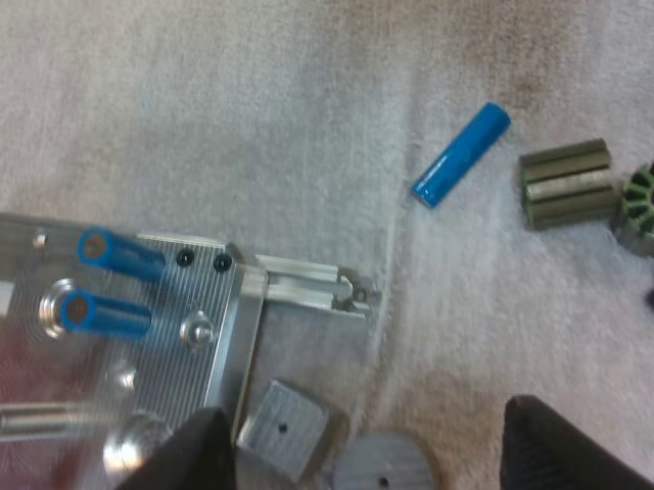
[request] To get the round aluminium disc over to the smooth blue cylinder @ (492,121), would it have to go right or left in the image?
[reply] Right
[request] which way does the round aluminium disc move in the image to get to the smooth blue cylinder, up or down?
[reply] Up
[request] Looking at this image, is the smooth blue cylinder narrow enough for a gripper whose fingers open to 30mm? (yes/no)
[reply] Yes
